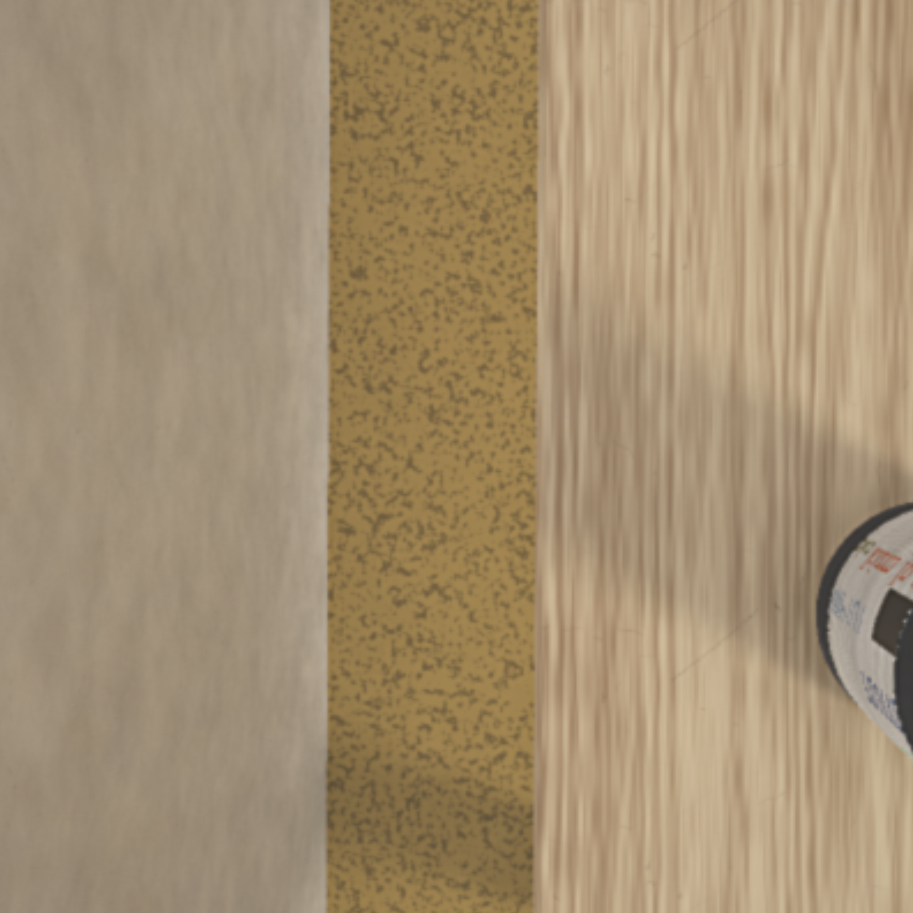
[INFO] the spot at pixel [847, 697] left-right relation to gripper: right
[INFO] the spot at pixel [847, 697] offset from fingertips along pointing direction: 190mm
